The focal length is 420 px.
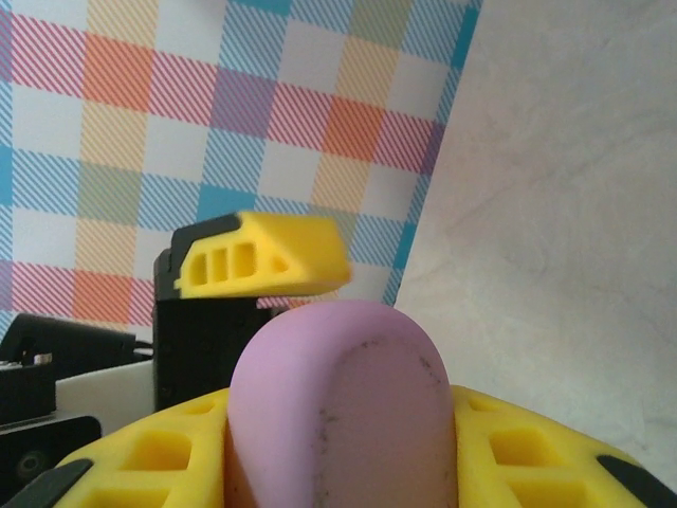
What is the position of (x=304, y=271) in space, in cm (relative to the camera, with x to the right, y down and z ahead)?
(-0.8, 0.4, 11.7)

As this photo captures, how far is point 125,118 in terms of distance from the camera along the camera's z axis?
0.60 m

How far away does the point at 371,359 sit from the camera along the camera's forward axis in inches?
2.73

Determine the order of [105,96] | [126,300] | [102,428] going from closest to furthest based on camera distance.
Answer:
[102,428], [105,96], [126,300]

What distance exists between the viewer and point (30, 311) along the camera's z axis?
667 mm

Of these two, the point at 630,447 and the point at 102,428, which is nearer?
the point at 102,428

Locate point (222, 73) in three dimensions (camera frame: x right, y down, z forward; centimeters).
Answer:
(-16.2, -26.6, 60.4)

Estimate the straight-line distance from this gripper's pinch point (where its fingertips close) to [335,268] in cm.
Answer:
4.4

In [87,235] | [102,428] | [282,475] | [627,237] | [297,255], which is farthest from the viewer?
[87,235]

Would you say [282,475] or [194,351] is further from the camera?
[194,351]

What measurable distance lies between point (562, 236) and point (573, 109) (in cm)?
11.6

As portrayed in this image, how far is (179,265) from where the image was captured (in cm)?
15.8

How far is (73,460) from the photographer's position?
6.2cm

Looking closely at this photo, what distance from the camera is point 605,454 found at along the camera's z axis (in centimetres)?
6.3

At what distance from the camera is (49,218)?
62.7 cm

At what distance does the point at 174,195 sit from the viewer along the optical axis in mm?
648

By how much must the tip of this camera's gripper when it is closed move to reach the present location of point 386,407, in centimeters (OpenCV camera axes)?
(0.7, -1.0, -2.4)

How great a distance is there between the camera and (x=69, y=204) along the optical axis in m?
0.62

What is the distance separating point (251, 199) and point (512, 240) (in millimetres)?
408

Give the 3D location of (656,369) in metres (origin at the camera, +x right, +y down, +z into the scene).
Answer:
(0.209, 0.074, 0.267)

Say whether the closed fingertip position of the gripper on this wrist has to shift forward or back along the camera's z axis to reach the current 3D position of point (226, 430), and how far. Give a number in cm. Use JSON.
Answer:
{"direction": "back", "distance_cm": 2.0}

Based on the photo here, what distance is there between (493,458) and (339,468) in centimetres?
2.3

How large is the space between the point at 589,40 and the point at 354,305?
1.363 feet

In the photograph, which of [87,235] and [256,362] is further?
[87,235]

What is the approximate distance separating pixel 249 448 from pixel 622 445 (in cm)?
31.6

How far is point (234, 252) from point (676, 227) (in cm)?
29.0

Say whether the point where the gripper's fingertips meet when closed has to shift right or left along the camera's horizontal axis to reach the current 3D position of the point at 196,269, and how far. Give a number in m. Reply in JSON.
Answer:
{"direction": "left", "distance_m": 0.051}
